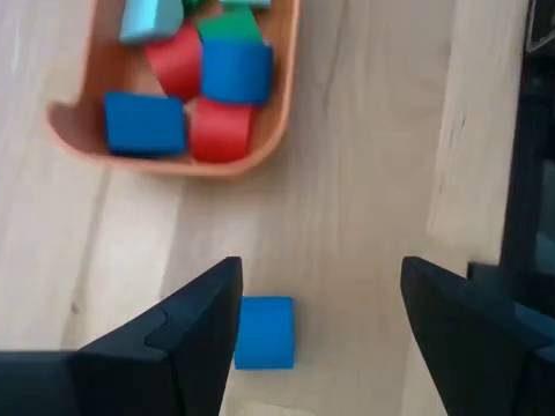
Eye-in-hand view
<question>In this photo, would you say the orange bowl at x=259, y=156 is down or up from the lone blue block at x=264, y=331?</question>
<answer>up</answer>
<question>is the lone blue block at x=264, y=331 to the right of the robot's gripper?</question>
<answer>No.</answer>
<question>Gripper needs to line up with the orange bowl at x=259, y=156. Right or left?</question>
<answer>left</answer>
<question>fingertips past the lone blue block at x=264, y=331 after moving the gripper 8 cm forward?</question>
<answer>Yes.</answer>
